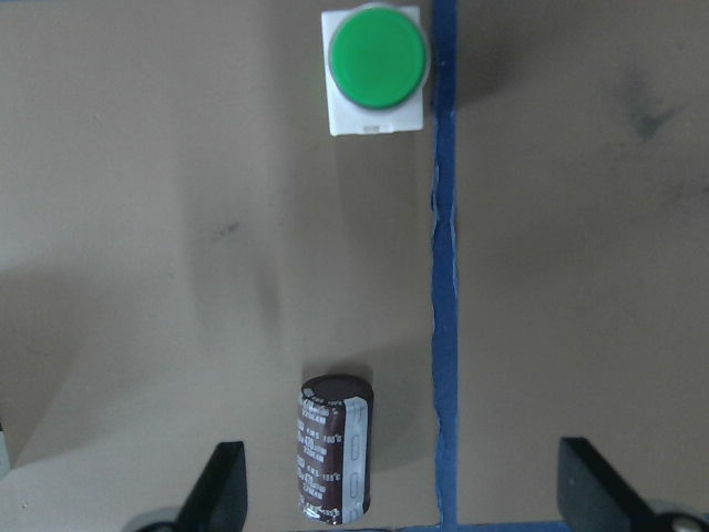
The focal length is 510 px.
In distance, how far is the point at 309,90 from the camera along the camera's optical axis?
0.631 ft

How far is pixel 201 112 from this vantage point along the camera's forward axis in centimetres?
19.4

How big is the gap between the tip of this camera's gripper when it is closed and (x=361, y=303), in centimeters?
6.8

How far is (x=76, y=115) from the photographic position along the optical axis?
7.63 inches

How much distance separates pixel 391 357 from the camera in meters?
0.22

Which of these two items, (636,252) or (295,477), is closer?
(636,252)

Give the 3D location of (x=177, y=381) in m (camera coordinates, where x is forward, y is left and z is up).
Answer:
(0.219, 0.078, -0.050)

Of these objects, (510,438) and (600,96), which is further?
(510,438)

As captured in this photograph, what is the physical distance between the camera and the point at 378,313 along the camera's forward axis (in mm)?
213

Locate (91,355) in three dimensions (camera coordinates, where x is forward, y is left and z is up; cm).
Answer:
(21.6, 11.3, -3.8)

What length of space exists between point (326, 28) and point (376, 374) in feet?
0.45

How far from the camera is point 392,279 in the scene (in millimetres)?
210

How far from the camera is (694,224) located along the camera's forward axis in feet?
0.68

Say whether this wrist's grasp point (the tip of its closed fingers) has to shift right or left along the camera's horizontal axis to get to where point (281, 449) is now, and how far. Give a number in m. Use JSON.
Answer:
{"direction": "left", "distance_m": 0.046}

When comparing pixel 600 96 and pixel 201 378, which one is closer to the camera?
pixel 600 96

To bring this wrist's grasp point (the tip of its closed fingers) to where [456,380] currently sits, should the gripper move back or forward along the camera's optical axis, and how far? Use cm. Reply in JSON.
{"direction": "forward", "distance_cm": 6.0}

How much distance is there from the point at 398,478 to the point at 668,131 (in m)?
0.18

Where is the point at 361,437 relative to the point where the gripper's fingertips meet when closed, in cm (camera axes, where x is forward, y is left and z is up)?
(3.7, 1.1, -0.8)

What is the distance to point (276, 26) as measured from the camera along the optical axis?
18.7 cm

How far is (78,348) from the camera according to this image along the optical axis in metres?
0.21

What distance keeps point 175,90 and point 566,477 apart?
184 mm

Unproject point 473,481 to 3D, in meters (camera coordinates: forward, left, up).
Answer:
(0.232, -0.052, -0.098)

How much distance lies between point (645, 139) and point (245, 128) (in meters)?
0.15

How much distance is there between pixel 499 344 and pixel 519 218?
2.11 inches

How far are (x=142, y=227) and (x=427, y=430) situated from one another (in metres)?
0.15
